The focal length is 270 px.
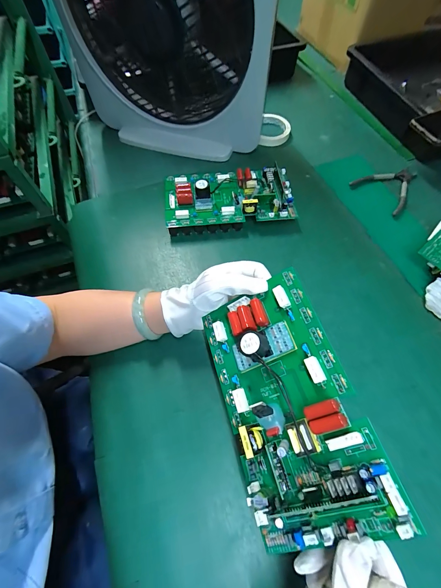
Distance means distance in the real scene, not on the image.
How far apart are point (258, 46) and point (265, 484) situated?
1.890 feet

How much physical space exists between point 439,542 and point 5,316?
20.73 inches

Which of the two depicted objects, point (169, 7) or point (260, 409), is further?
point (169, 7)

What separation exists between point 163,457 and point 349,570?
0.703 ft

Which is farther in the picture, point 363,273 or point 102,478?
point 363,273

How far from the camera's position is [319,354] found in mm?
252

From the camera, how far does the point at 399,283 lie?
1.461ft

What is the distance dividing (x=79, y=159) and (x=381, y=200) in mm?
945

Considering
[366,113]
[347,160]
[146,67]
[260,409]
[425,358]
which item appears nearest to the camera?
[260,409]

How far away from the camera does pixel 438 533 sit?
299mm

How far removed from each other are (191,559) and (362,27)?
3.520ft

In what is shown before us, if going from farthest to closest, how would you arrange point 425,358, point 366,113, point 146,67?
point 366,113, point 146,67, point 425,358

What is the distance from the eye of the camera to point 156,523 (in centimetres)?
30.1

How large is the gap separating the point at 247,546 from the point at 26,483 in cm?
24.1

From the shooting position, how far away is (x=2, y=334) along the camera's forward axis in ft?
0.896

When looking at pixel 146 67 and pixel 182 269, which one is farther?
pixel 146 67

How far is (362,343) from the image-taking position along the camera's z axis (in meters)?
0.397

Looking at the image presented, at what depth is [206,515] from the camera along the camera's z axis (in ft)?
1.007

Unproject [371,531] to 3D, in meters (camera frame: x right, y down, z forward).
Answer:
(0.110, 0.174, 0.198)

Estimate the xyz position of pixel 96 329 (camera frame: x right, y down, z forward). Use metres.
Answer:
(-0.164, 0.047, 0.359)

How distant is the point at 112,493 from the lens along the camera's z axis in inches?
12.32

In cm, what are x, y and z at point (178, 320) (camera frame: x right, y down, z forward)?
(-5.1, 3.2, 32.9)

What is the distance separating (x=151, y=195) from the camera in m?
0.532
